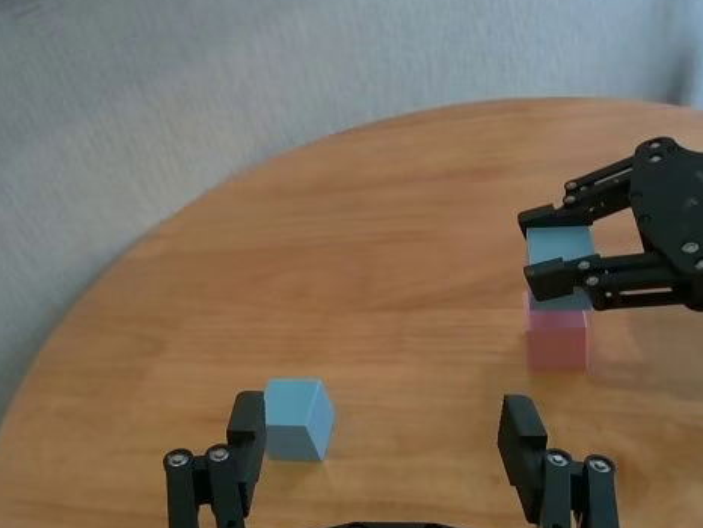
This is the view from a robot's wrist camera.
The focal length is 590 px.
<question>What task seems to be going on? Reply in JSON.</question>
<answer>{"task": "stacking blocks"}</answer>
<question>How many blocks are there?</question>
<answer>There are three blocks.</answer>
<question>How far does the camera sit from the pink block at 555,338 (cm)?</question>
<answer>about 30.3 cm</answer>
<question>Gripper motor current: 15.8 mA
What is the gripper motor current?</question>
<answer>15.8 mA</answer>
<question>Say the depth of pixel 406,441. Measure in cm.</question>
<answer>about 30.3 cm</answer>
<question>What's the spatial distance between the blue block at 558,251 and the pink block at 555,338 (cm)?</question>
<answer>about 4.8 cm</answer>
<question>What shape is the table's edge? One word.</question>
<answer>Curved</answer>
